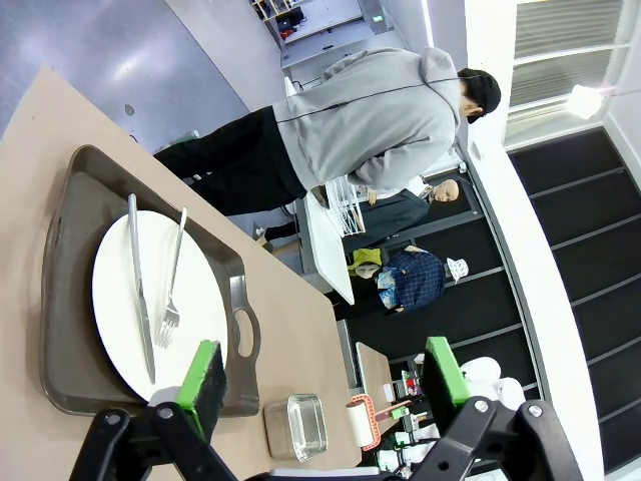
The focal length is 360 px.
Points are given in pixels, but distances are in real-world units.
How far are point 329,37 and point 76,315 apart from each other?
14.618 ft

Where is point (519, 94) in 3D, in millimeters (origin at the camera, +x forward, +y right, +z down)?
(3341, 2190, -1656)

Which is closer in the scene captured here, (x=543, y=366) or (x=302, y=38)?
(x=543, y=366)

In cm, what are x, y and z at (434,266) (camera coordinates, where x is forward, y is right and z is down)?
(315.9, 102.9, 18.0)

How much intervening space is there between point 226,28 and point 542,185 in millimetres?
3755

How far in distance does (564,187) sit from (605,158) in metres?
0.74

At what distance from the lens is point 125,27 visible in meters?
1.74

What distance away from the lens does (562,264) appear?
3.28m

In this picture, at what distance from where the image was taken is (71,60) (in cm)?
127.8

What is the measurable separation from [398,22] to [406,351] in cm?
379.5

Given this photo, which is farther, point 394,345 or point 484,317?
point 394,345

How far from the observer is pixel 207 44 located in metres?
2.88

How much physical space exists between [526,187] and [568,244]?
820mm

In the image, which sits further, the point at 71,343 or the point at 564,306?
the point at 564,306

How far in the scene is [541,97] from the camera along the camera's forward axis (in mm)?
3349

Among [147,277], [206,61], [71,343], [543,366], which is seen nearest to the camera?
[71,343]

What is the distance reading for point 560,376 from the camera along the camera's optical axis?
9.737ft

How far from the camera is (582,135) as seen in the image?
3.52m

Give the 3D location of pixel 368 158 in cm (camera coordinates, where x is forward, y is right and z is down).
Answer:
(113.1, 15.5, -27.7)

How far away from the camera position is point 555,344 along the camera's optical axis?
10.145 ft

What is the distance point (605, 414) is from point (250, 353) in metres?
3.93

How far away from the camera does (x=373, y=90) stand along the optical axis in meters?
1.04

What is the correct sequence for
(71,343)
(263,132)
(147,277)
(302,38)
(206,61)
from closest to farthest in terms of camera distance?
(71,343) < (147,277) < (263,132) < (206,61) < (302,38)
